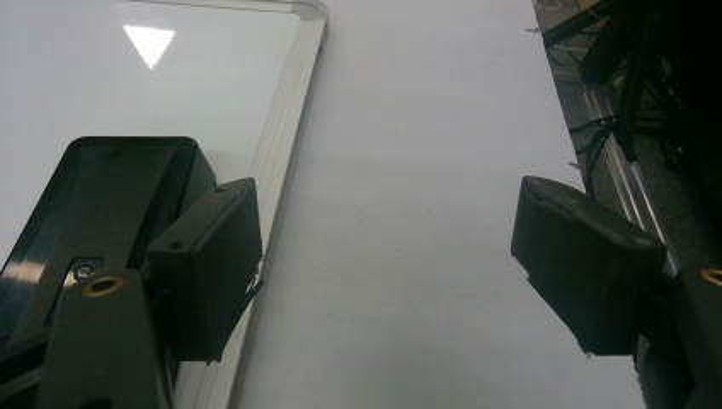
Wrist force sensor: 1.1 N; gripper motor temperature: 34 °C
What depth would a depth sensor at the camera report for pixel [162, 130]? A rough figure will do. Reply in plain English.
I'd say 8 in.
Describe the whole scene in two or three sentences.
Two dark gripper fingers are spread open above a pale, flat surface. On the left is a glossy white board with a metallic frame, with a dark, round-cornered object over it. Beyond the right edge of the surface there are cables and metal rails in a darker area.
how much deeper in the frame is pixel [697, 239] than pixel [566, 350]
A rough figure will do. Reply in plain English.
Approximately 28 in.
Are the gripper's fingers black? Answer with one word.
Yes
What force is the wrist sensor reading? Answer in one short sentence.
The wrist force sensor reads 1.1 N.
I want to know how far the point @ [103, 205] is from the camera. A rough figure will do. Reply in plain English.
Estimated at 5 in.
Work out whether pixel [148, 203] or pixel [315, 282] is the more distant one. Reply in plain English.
The more distant is pixel [315, 282].
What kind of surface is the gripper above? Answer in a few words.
A pale, flat tabletop
